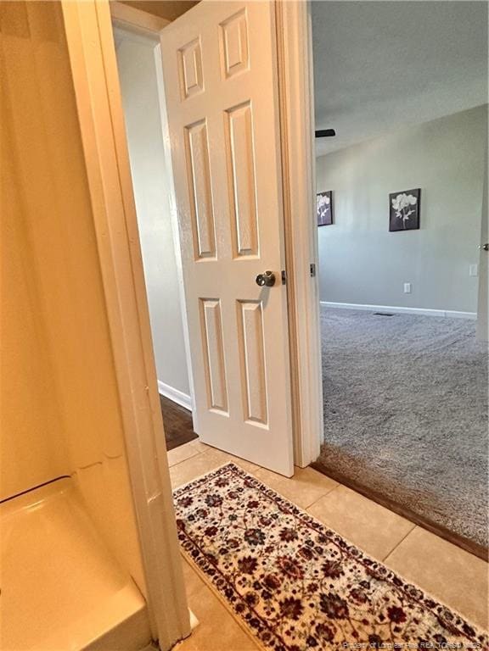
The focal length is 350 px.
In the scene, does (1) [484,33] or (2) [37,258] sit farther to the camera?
(1) [484,33]

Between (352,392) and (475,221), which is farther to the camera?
(475,221)

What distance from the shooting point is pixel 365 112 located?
3.66m

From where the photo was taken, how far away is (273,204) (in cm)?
132

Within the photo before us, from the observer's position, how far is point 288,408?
57.6 inches

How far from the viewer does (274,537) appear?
3.91ft

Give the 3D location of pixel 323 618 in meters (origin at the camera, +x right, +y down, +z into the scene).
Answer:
(0.21, 0.78, 0.92)

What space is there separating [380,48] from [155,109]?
171cm

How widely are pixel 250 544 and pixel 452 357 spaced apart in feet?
8.08

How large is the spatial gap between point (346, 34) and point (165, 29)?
1.39 metres

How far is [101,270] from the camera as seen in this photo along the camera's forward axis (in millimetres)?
733

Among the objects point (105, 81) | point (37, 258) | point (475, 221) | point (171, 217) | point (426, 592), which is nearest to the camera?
point (105, 81)

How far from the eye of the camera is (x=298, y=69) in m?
1.27

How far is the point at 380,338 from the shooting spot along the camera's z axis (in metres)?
3.56

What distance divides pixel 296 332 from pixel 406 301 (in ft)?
12.3

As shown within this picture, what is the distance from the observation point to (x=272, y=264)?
137 cm

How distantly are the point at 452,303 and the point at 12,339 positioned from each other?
450cm

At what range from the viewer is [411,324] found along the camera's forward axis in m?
4.08

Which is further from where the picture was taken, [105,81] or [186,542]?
[186,542]

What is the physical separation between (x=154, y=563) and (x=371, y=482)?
951 mm

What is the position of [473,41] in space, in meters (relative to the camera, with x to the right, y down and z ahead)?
(1.60, -1.99, 2.45)

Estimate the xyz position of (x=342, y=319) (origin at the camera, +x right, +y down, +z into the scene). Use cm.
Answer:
(129, -7, 461)

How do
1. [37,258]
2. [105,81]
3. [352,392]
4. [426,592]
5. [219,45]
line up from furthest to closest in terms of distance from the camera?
[352,392], [219,45], [37,258], [426,592], [105,81]
